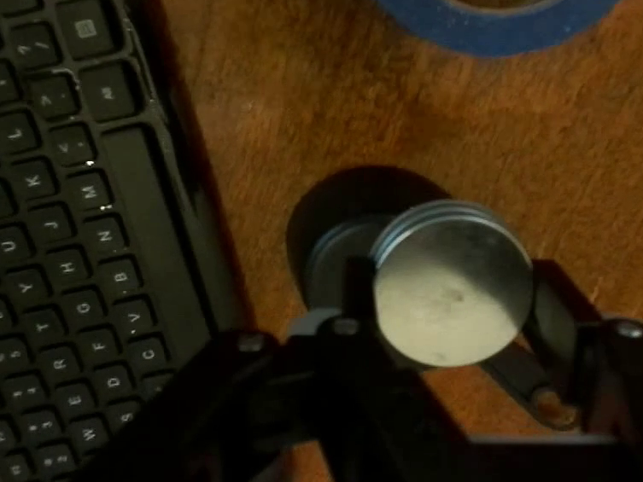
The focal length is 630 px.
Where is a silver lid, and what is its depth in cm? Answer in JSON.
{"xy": [454, 266], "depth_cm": 16.4}
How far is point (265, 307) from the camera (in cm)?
28.8
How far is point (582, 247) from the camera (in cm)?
27.7
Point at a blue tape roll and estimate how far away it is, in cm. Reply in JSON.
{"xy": [485, 31], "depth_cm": 21.9}
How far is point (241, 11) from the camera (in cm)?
24.2
